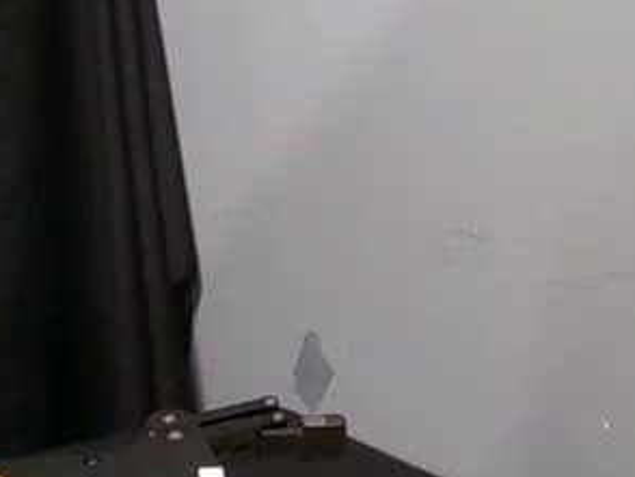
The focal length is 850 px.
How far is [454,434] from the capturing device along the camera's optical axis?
613mm

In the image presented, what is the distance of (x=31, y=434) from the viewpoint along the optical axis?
2.971 feet

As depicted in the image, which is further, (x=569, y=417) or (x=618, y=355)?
(x=569, y=417)

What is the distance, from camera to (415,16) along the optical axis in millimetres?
613

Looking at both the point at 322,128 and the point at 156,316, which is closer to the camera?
the point at 322,128

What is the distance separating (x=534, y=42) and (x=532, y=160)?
7.2cm

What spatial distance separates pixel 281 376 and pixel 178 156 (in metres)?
0.28

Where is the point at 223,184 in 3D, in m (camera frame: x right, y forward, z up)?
(-0.094, 0.896, 0.054)

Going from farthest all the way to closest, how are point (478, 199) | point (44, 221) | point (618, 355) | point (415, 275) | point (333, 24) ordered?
point (44, 221) → point (333, 24) → point (415, 275) → point (478, 199) → point (618, 355)

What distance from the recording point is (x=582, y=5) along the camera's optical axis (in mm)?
488

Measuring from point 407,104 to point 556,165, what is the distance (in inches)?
5.98

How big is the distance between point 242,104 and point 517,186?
14.58 inches

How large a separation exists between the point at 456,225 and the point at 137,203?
44.6cm

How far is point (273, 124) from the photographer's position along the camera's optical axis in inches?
31.36

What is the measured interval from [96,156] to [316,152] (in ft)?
0.94

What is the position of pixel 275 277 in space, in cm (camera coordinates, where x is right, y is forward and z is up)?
(-3.8, 82.3, -3.8)

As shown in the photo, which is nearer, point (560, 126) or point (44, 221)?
point (560, 126)

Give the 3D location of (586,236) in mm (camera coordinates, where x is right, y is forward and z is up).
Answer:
(160, 495, 2)

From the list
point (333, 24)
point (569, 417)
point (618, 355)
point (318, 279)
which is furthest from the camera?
point (318, 279)

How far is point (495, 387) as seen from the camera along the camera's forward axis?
57.2 centimetres

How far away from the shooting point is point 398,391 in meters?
0.67

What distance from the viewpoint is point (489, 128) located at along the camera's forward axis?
560mm

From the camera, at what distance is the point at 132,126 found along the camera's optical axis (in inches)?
36.70
